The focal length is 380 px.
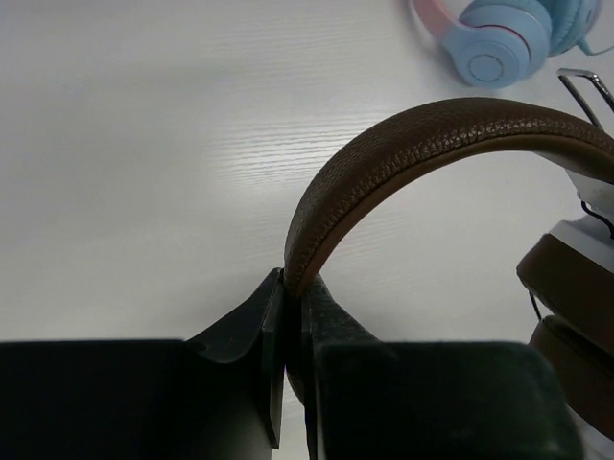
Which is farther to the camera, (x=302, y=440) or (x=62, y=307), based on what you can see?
(x=302, y=440)

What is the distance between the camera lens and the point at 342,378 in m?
0.03

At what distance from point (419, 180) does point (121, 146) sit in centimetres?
27.5

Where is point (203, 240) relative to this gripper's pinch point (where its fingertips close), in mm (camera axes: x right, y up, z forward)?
(-85, 12, 171)

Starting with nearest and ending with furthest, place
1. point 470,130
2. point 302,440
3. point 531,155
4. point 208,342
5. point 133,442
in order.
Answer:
point 133,442, point 208,342, point 470,130, point 302,440, point 531,155

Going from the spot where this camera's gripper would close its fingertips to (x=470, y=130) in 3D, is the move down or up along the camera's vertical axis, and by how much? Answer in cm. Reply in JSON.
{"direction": "up", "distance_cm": 4.4}

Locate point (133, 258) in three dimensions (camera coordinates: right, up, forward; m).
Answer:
(-0.144, -0.019, 0.306)

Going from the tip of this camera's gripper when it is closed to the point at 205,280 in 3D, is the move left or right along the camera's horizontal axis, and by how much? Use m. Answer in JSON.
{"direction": "left", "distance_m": 0.083}

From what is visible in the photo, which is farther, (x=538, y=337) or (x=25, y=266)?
(x=25, y=266)

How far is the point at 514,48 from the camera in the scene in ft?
1.08

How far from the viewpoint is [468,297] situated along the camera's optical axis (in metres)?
0.39

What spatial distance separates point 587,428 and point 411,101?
312 millimetres

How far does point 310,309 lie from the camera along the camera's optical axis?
99 mm

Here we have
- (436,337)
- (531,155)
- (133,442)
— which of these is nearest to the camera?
(133,442)

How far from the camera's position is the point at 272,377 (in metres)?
0.09

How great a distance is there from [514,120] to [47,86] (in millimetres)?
339

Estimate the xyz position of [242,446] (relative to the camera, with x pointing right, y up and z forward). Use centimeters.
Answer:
(-1.2, -3.8, 6.8)

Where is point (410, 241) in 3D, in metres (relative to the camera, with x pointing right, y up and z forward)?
(0.099, -0.005, 0.370)

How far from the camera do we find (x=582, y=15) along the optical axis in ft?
1.14

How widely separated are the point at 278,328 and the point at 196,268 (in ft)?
0.77

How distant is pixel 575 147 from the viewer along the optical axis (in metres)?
0.10

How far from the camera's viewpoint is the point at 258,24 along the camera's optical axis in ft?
1.12

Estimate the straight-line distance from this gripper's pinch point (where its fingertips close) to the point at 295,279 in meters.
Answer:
0.04

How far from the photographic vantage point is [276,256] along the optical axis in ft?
1.10

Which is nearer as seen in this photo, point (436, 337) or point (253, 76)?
point (253, 76)

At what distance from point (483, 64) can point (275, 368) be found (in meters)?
0.37

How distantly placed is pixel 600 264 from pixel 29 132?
0.37 m
